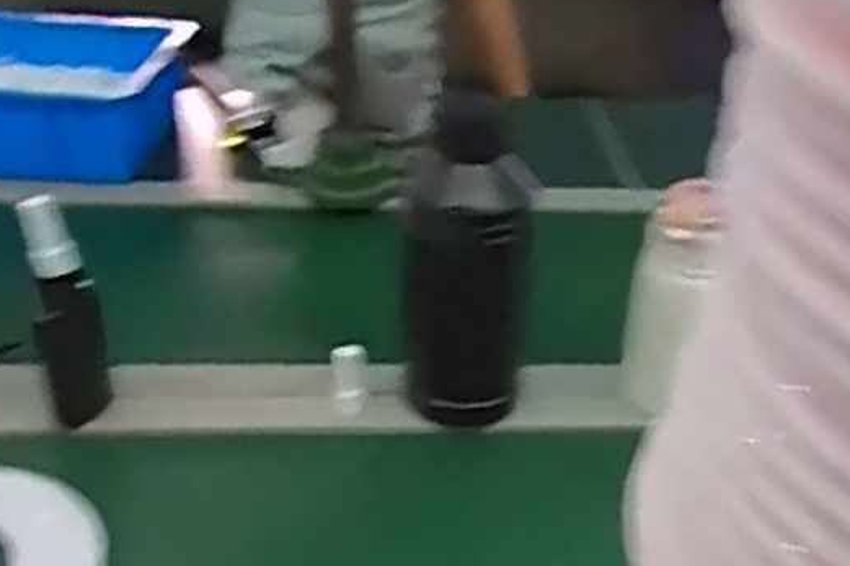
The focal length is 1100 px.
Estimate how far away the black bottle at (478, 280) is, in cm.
76.4
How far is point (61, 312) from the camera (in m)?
0.717
